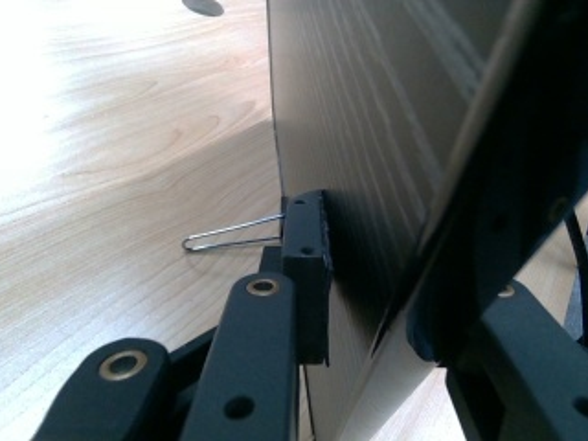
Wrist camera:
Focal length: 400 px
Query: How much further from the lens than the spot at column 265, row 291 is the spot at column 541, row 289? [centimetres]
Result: approx. 27.8 cm
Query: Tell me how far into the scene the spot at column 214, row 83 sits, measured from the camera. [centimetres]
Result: approx. 39.4 cm
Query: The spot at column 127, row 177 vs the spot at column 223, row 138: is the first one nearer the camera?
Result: yes
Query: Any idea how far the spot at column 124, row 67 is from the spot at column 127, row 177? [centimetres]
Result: approx. 13.5 cm
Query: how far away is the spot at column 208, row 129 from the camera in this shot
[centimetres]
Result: approx. 35.1 cm
